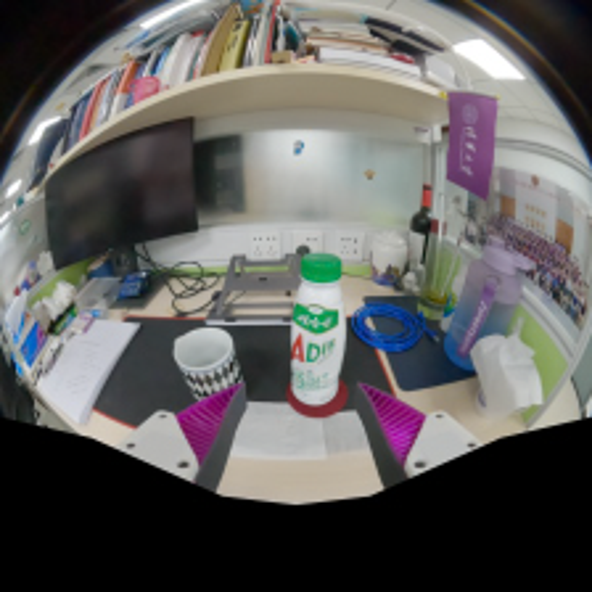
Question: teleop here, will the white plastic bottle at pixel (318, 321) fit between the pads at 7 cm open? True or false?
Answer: True

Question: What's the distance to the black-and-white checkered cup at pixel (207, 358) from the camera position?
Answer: 30.8 cm

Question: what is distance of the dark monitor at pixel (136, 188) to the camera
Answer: 44.6 cm

